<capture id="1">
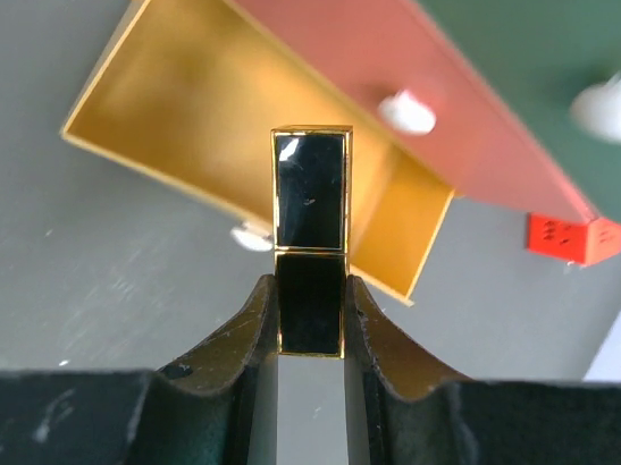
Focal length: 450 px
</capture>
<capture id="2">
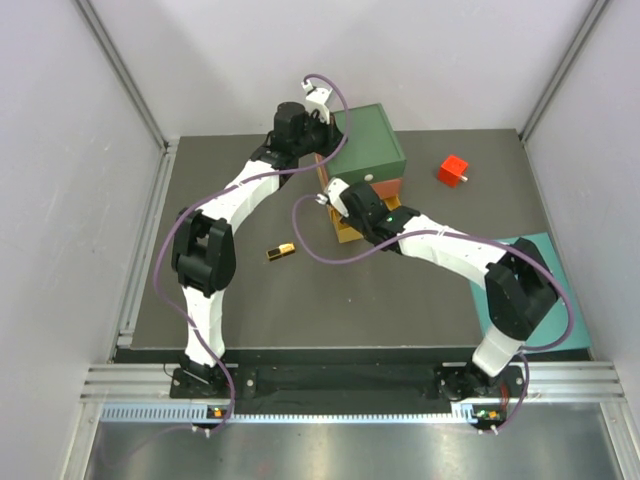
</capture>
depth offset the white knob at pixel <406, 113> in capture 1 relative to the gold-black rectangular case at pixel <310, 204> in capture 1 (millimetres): 30
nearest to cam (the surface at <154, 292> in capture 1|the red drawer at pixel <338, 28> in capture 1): red drawer at pixel <338, 28> in capture 1
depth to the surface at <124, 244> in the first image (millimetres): 228
